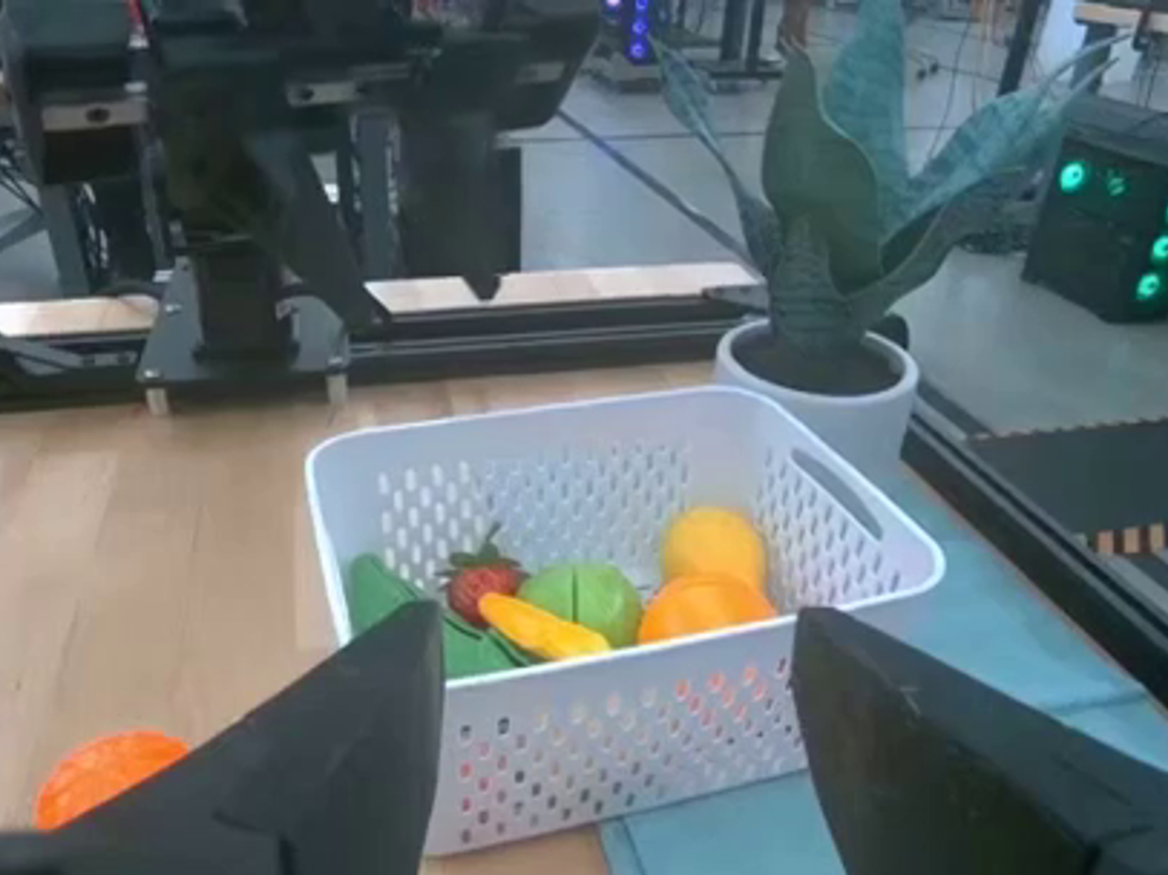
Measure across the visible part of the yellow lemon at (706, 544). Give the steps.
Real size ~ 4.0 cm
Endpoints: (666, 541), (763, 550)
Size in the image = sqrt((763 - 666)**2 + (550 - 541)**2) = 97 px
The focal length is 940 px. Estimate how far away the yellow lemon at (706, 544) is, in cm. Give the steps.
Depth = focal length * real size / size in the image = 940 * 4.0 / 97 = 38.8 cm
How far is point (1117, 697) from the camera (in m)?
0.367
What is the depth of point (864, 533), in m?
0.341
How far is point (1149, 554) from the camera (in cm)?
186.9
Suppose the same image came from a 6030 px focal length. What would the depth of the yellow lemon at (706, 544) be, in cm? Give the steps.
Depth = focal length * real size / size in the image = 6030 * 4.0 / 97 = 248.7 cm
